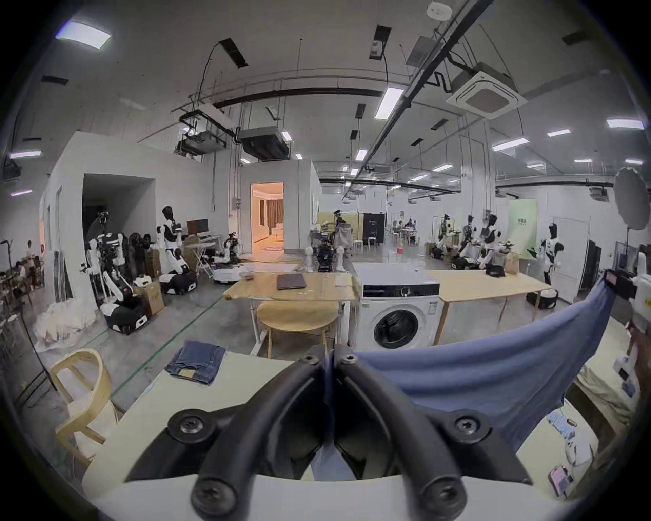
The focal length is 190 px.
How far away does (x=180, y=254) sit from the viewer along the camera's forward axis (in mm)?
2917

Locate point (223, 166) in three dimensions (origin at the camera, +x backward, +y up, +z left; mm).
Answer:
(-4936, 2884, 3112)

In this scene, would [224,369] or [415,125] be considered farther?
[415,125]

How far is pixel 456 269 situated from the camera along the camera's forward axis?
460.4 centimetres

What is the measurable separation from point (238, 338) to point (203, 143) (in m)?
5.079

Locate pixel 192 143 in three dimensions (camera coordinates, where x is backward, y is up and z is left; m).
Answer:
(-3.744, 3.142, 3.587)

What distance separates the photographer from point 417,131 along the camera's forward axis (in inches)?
259.54

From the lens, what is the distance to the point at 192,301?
266.9 cm

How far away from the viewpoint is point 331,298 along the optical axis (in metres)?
1.315

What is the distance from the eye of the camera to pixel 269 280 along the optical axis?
1627 mm

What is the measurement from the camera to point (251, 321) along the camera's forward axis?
230.3 cm

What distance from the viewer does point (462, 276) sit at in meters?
1.686

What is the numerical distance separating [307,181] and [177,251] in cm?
438.2

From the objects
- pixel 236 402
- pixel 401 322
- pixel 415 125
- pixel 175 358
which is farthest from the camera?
pixel 415 125

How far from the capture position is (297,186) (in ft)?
19.151

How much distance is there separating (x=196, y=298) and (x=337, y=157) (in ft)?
26.704

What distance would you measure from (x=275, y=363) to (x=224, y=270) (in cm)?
308.5

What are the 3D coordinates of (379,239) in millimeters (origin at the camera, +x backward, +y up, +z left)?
(-7806, 904, -2235)

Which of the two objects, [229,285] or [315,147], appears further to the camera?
[315,147]

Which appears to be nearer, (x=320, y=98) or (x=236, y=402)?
(x=236, y=402)

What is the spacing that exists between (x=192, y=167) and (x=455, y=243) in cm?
875.5

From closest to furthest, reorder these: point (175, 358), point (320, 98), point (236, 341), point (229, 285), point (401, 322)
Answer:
point (175, 358)
point (401, 322)
point (236, 341)
point (229, 285)
point (320, 98)

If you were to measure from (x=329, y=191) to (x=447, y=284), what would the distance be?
7.451 m
